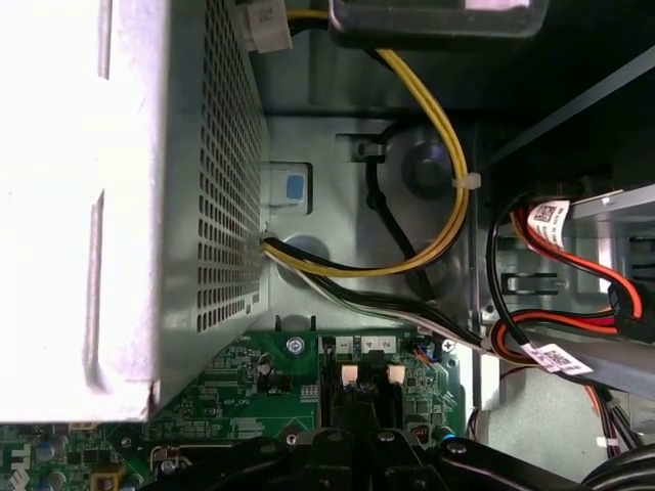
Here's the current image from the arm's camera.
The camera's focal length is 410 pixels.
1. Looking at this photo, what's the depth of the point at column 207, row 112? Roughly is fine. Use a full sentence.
From the viewpoint of this photo, the point at column 207, row 112 is 8 cm away.
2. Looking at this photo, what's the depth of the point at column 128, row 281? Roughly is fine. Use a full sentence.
From the viewpoint of this photo, the point at column 128, row 281 is 5 cm away.
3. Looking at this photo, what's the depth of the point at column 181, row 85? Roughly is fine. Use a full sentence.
From the viewpoint of this photo, the point at column 181, row 85 is 6 cm away.
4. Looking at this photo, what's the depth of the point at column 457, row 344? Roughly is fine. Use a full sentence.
From the viewpoint of this photo, the point at column 457, row 344 is 20 cm away.
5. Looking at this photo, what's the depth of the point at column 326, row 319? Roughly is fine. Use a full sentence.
From the viewpoint of this photo, the point at column 326, row 319 is 20 cm away.
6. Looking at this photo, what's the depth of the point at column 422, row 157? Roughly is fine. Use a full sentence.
From the viewpoint of this photo, the point at column 422, row 157 is 21 cm away.
